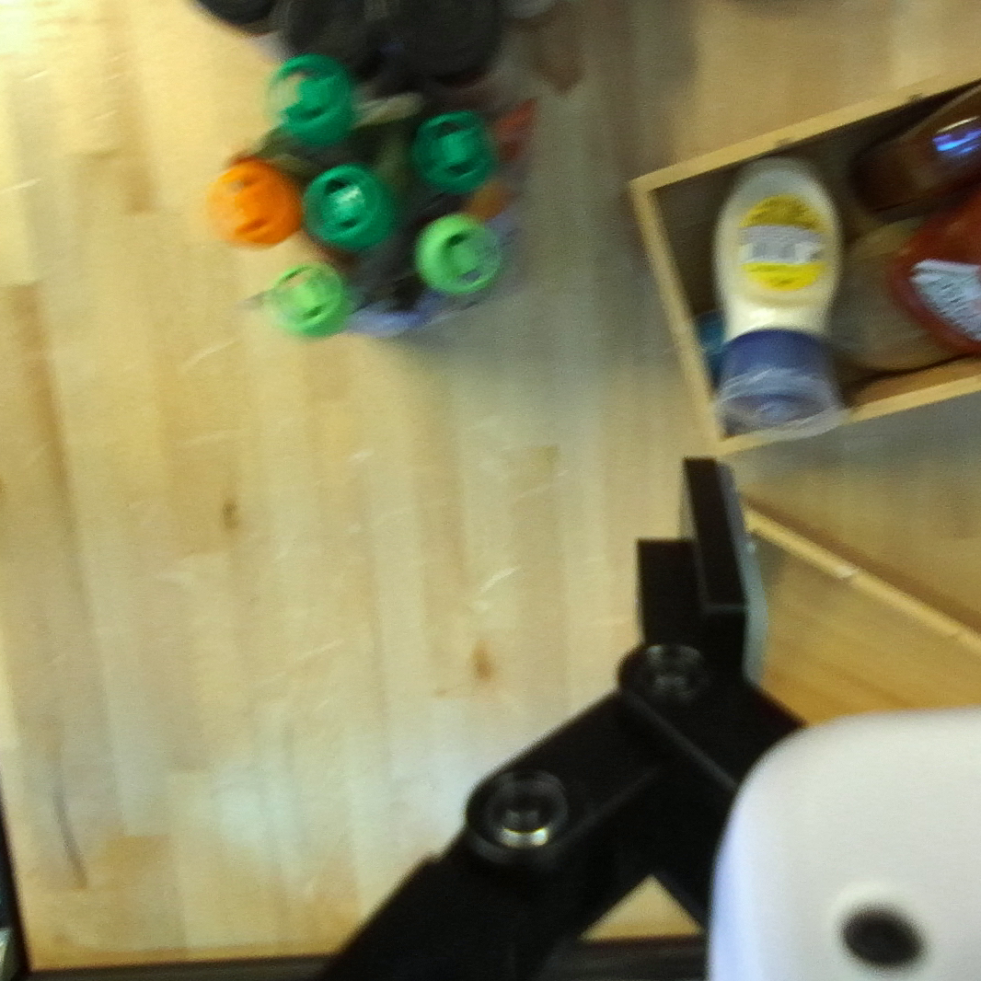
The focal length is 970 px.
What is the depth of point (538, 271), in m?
0.54
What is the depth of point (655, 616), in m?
0.12
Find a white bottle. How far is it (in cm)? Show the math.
Pixel: (780, 219)
Endpoints: (719, 298), (833, 295)
Size in pixels = sqrt((833 - 719)**2 + (298 - 295)**2) = 114 px
Physical size ~ 5.5 cm
Depth = focal length * physical size / size in pixels = 970 * 5.5 / 114 = 46.8 cm
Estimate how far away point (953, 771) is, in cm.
7.5
